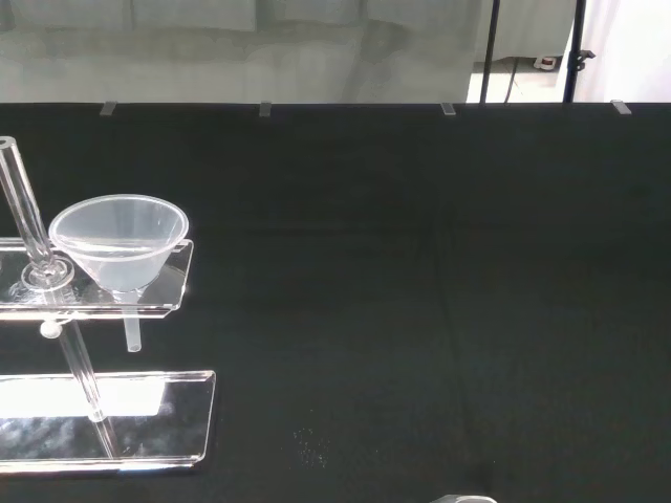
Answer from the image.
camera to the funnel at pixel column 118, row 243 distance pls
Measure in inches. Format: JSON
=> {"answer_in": 18.7}
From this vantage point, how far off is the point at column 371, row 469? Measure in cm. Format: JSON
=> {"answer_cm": 54.5}
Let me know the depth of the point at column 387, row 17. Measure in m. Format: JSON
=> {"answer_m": 1.009}
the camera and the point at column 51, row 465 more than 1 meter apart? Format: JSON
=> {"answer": false}
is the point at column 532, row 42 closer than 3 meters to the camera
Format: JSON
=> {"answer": true}
